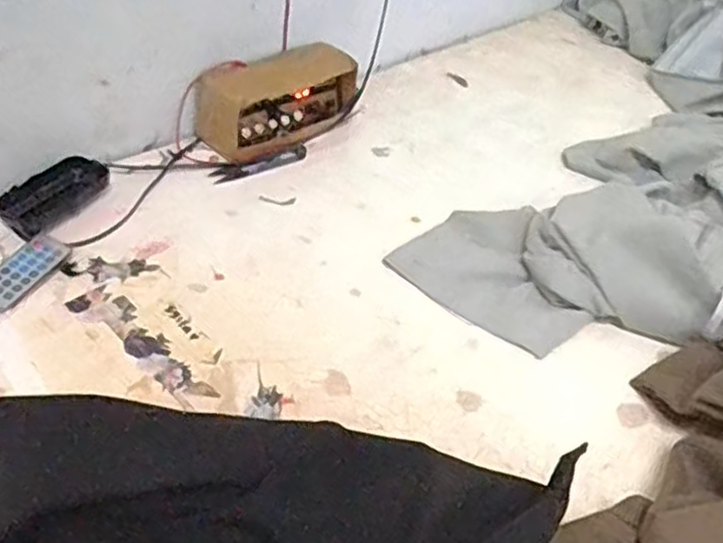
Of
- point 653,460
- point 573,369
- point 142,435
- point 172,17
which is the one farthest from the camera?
point 172,17

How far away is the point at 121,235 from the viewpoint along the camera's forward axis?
624 mm

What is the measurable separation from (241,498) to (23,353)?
22.5 cm

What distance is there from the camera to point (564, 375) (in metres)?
0.580

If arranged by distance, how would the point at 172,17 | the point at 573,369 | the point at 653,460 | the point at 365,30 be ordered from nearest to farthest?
the point at 653,460
the point at 573,369
the point at 172,17
the point at 365,30

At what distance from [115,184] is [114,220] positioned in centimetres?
4.8

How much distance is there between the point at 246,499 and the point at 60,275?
10.96 inches

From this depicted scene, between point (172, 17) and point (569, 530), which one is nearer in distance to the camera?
point (569, 530)

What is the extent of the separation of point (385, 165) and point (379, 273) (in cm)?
17.6

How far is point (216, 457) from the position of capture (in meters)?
0.428

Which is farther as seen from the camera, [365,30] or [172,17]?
[365,30]

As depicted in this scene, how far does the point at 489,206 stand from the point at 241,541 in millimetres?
449

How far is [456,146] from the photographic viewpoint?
0.817 m

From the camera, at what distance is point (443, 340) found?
1.937 ft

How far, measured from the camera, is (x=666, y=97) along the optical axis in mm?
967

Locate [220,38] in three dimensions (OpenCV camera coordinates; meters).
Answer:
(-0.146, -0.241, 0.710)

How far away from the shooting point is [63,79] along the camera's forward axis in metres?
0.621

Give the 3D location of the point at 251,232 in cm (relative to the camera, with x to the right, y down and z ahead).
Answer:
(-10.5, -3.7, 65.3)

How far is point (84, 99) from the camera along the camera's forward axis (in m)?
0.649

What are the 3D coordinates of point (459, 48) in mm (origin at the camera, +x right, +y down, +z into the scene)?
(141, -323, 1013)

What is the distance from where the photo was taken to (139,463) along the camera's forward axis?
427 mm

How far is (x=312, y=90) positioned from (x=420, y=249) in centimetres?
24.2

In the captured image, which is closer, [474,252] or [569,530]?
[569,530]
